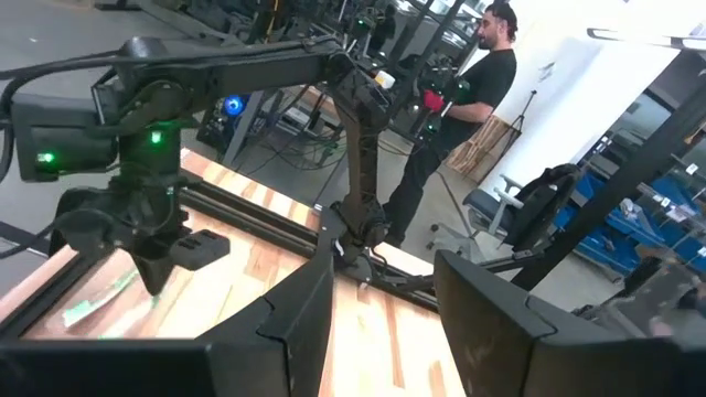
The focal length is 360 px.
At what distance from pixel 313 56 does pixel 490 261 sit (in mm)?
540

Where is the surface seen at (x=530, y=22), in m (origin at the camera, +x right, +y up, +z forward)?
(2.098, 2.156, 4.250)

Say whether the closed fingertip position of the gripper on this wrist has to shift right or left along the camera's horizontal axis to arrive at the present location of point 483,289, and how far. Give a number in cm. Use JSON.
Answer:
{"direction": "right", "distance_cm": 1.8}

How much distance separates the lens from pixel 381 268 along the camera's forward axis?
30.14 inches

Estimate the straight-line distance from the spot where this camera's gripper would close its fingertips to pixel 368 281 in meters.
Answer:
0.631

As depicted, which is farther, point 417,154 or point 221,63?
point 417,154

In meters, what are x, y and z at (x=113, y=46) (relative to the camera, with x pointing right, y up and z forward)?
(-2.034, 1.303, 2.966)

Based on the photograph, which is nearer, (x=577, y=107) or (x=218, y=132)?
(x=218, y=132)

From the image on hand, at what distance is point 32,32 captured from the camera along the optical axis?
99.76 inches

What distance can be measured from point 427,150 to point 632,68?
9.675ft

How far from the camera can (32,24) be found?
2617 mm

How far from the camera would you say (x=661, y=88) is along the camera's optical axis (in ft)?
13.233

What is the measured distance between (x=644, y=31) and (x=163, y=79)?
180.01 inches

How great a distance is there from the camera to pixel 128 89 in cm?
30.9

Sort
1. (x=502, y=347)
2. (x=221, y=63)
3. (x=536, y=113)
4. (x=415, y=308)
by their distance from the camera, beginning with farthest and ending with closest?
(x=536, y=113) → (x=415, y=308) → (x=221, y=63) → (x=502, y=347)

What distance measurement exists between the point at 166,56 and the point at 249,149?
7.667 ft

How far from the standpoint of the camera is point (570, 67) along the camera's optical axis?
14.213 ft

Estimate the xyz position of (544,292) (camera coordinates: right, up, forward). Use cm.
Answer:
(172.0, -82.6, 323.0)

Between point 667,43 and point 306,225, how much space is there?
3.986 m

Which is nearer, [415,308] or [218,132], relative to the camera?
[415,308]

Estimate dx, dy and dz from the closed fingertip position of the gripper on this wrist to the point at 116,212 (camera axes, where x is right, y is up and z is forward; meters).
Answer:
(-0.237, 0.009, 0.226)

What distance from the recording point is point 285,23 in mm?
3848

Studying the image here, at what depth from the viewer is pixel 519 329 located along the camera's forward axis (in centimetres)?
6.2

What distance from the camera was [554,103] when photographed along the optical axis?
4.407 metres

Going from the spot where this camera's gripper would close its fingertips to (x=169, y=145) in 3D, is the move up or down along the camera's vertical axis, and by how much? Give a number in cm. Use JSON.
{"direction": "up", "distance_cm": 7.6}

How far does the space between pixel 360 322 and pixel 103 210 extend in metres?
0.443

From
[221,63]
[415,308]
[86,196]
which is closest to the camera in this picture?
[221,63]
